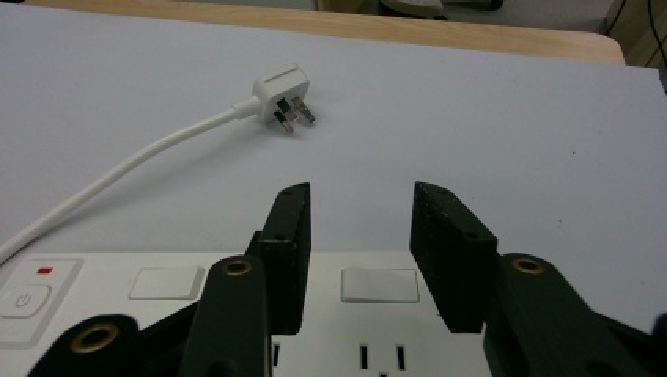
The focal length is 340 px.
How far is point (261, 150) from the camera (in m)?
0.230
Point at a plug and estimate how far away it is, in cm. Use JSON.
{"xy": [280, 87], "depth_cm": 22.1}
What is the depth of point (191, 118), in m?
0.260
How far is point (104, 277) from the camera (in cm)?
14.7
